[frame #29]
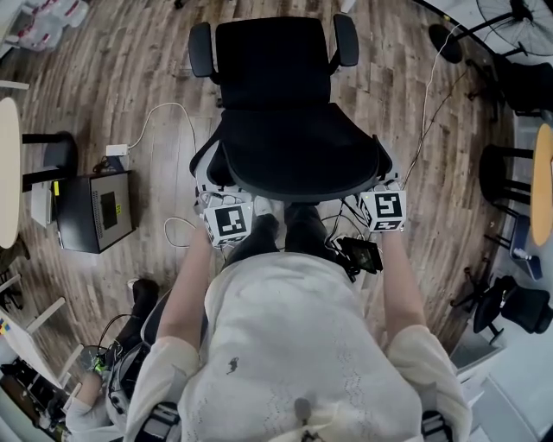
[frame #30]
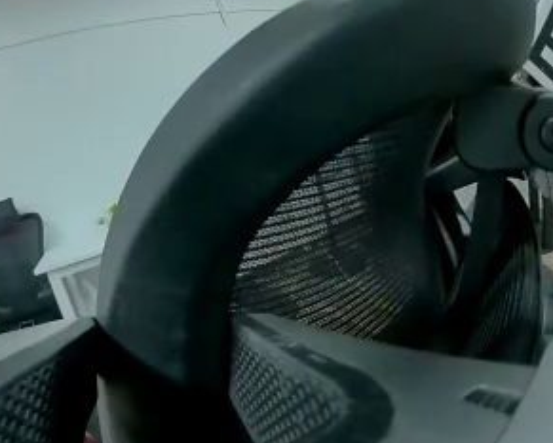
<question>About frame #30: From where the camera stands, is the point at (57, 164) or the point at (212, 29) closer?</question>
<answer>The point at (57, 164)</answer>
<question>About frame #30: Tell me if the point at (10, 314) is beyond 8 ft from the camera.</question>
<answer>No</answer>
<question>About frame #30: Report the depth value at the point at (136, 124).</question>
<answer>6 ft</answer>
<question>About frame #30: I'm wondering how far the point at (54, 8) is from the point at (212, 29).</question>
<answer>5 ft</answer>
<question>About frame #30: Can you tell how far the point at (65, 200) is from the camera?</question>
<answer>5 ft</answer>
